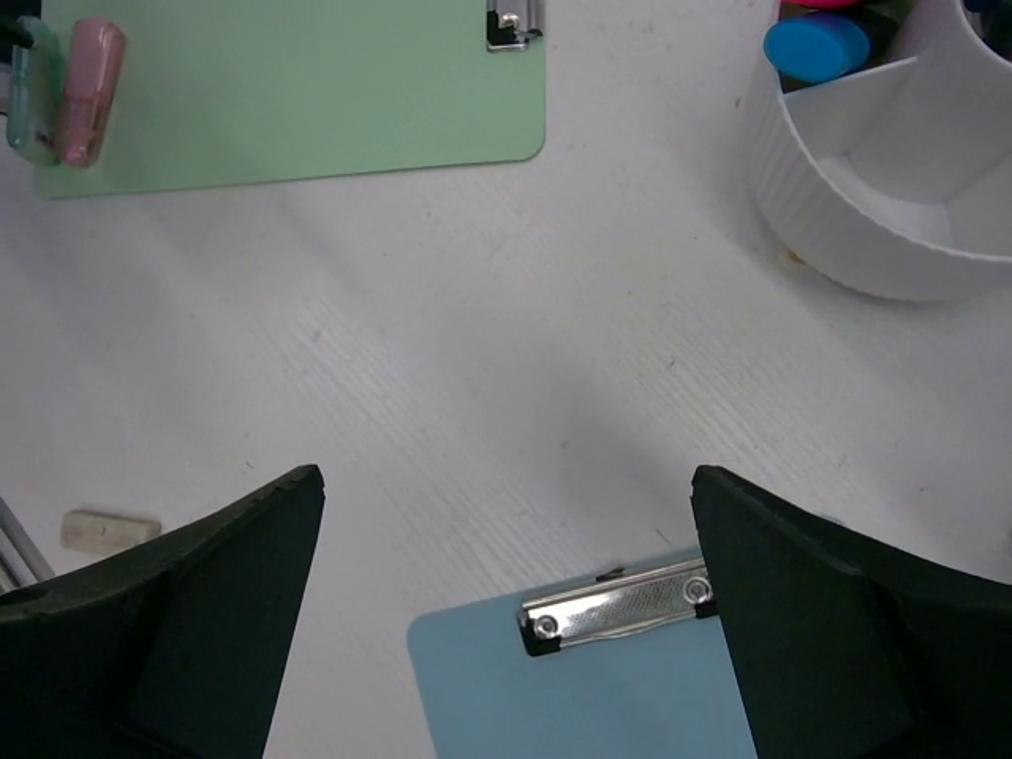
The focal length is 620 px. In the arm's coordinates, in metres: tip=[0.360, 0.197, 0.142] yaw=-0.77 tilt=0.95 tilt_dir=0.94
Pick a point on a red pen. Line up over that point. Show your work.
Red pen: at (97, 43)
Where the gripper would land: (570, 461)
Error right in the image ≈ -0.264 m
Error up in the image ≈ 0.239 m
Image right, in the arm's axes = (cos(yaw), sin(yaw)) = (cos(-0.77), sin(-0.77)) = (0.718, -0.696)
Image up, in the arm's axes = (-sin(yaw), cos(yaw)) = (0.696, 0.718)
Move = error right × image right + error up × image up = -0.264 × (0.718, -0.696) + 0.239 × (0.696, 0.718) = (-0.023, 0.355) m
Goal = tip + move = (0.360, 0.197) + (-0.023, 0.355) = (0.337, 0.552) m
Distance to move = √((-0.023)² + 0.355²) = 0.356 m
Lined up to begin with (within 0.02 m)? 0.356 ≥ 0.02, so no
